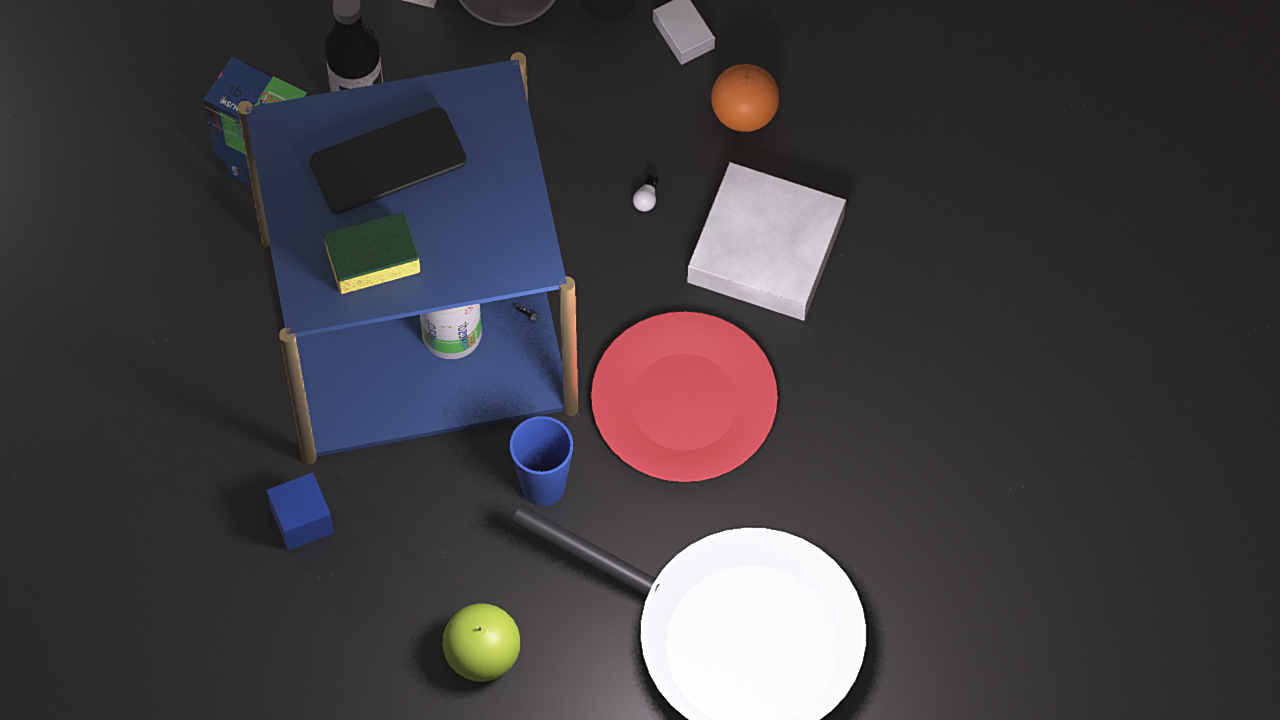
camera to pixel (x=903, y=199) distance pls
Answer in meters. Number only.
4.65
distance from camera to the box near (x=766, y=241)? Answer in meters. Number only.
4.58
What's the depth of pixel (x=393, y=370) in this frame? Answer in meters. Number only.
4.55
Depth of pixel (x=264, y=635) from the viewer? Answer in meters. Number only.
4.43
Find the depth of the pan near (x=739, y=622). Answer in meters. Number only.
4.43
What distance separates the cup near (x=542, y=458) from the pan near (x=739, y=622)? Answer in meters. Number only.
0.28
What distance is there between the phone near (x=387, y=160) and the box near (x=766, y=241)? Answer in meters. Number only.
0.50
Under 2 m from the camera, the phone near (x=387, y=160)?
No
